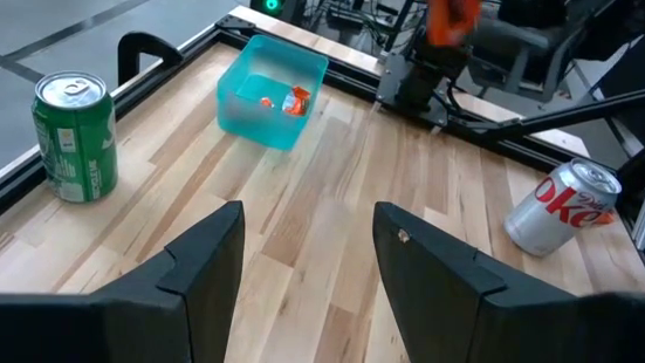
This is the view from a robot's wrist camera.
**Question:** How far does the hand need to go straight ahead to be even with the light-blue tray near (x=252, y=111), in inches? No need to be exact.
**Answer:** 15 in

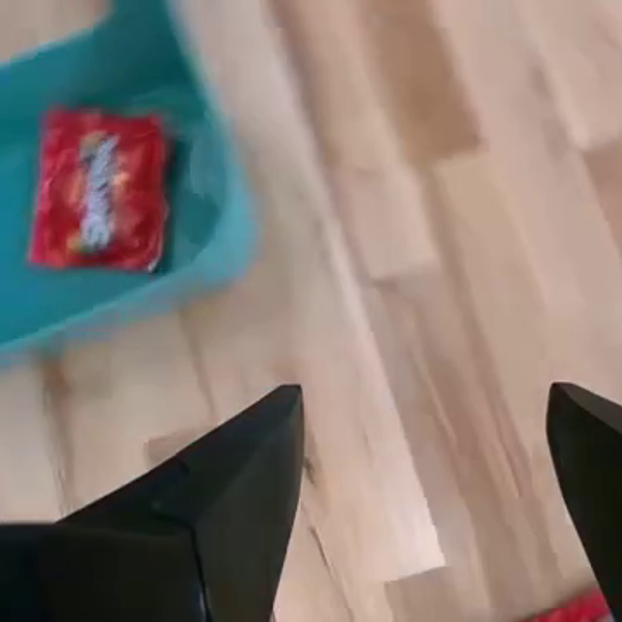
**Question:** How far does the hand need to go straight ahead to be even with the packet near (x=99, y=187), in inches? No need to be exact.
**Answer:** 8 in

